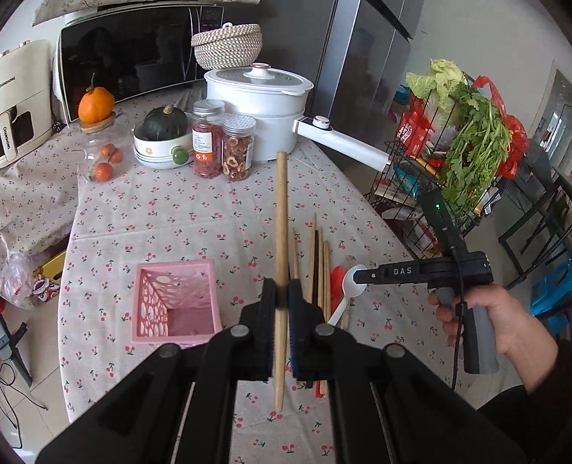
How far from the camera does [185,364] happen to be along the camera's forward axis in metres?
0.067

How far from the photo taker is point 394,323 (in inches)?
11.29

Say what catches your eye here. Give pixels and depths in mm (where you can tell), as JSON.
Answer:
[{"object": "green squash", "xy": [166, 122], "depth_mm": 373}, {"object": "orange fruit", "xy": [96, 105]}, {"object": "wire rack", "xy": [436, 182]}, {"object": "white pot", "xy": [257, 105], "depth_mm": 369}, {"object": "desk", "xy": [201, 217], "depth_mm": 360}, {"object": "pink basket", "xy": [175, 303], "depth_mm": 238}]

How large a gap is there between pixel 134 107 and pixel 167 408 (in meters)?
0.676

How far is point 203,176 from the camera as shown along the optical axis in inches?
16.60

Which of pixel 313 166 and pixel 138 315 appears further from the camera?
pixel 313 166

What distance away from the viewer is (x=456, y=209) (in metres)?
0.355

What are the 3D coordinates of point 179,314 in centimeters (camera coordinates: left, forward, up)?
(12.9, 24.6, -10.1)

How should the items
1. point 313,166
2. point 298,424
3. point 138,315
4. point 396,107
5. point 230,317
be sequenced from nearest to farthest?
point 138,315
point 298,424
point 230,317
point 313,166
point 396,107

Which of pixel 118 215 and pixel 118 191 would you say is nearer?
pixel 118 215

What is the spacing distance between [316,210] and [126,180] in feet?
1.273

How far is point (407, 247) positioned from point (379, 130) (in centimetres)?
97.0

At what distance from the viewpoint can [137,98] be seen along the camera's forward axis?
0.446 m

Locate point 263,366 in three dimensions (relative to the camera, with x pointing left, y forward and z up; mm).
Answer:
(7, 68, -45)

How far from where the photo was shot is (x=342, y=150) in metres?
0.429

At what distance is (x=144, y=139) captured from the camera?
0.369m

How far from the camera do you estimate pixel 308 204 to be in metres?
0.429

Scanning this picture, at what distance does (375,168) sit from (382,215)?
0.662 feet
